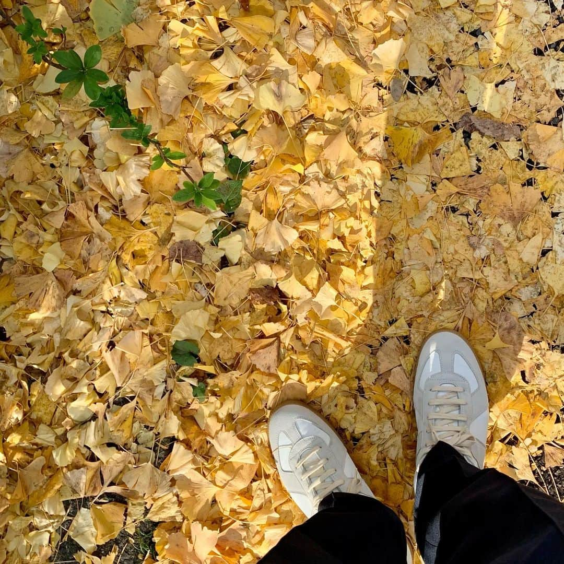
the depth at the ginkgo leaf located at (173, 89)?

That's 95.4 cm.

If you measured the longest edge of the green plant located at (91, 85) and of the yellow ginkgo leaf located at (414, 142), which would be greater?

Looks like the green plant.

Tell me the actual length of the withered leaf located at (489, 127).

Best guess, 9.5 cm.

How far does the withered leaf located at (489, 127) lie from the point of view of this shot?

About 99.7 cm.

